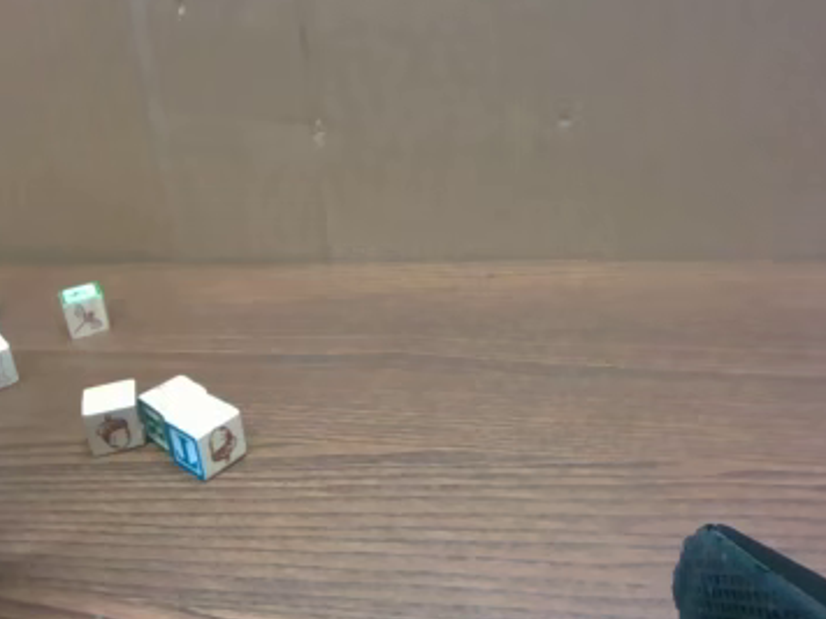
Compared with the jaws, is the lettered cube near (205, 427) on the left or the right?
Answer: left
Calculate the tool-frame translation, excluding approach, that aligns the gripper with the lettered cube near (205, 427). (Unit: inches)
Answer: left: 2.5, down: 6.4
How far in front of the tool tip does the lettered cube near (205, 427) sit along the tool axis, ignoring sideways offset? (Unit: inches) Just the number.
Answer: 10.2
